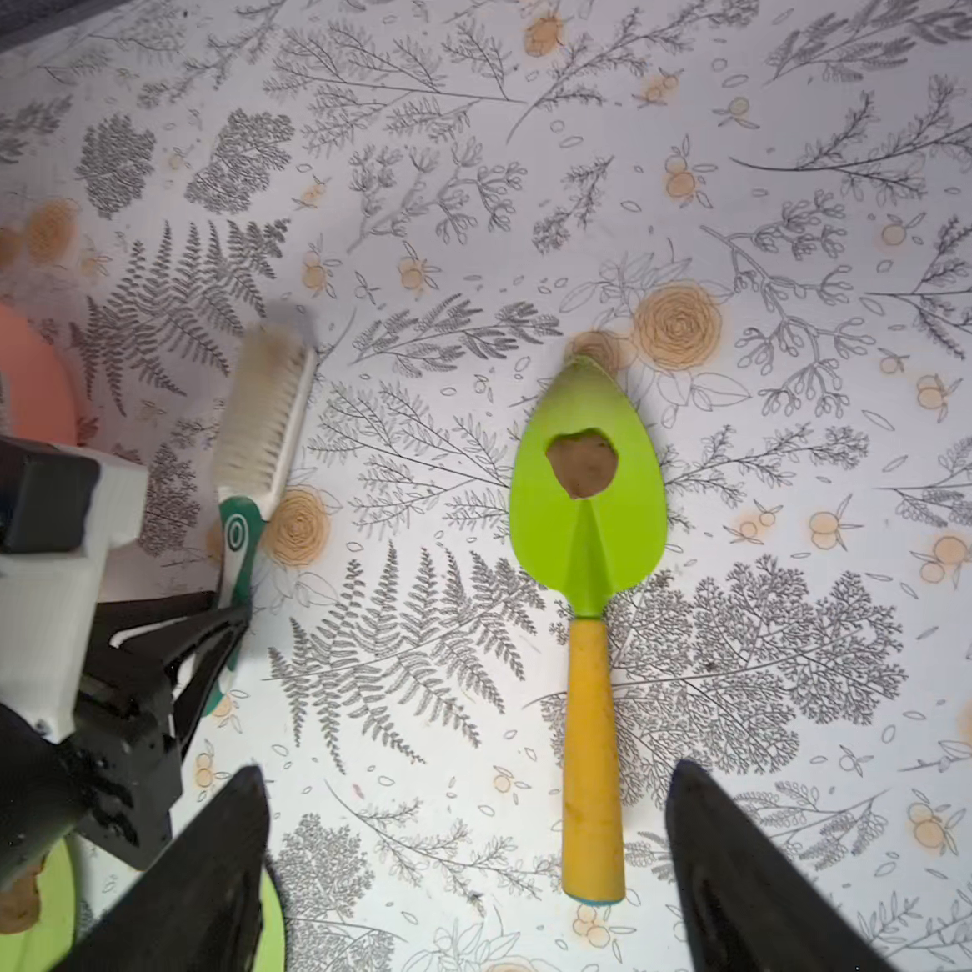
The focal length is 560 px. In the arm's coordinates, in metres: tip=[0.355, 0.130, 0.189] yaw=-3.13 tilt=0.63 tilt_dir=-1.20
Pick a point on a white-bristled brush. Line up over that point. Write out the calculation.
White-bristled brush: pixel (263, 423)
Where the gripper would land: (557, 638)
Error right in the image ≈ -0.152 m
Error up in the image ≈ 0.100 m
Image right, in the arm's axes = (cos(yaw), sin(yaw)) = (cos(-3.13), sin(-3.13)) = (-1.000, -0.012)
Image up, in the arm's axes = (-sin(yaw), cos(yaw)) = (0.012, -1.000)
Move = error right · image right + error up · image up = -0.152 · (-1.000, -0.012) + 0.100 · (0.012, -1.000) = (0.153, -0.098) m
New position = tip + move = (0.355, 0.130) + (0.153, -0.098) = (0.508, 0.032) m
Length of the move = √(0.153² + (-0.098)²) = 0.182 m
Lined up before moving (within 0.02 m)? 0.182 ≥ 0.02, so no
